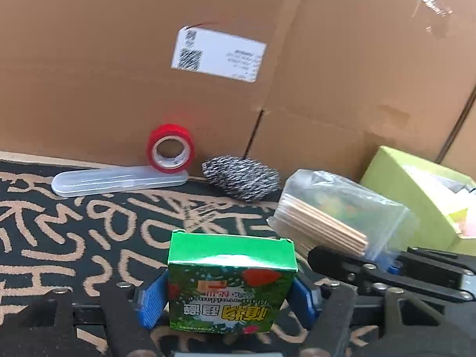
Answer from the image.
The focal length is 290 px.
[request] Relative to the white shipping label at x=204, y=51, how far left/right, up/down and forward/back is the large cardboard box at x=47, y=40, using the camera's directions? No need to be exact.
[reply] Left 0.14 meters, up 0.01 meters, back 0.04 meters.
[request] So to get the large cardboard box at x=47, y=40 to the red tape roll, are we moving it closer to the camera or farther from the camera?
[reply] Farther.
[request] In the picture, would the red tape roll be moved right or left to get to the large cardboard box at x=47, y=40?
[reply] Left.
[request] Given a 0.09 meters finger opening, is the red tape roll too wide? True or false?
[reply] False.
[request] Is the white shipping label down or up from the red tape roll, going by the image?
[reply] Up.
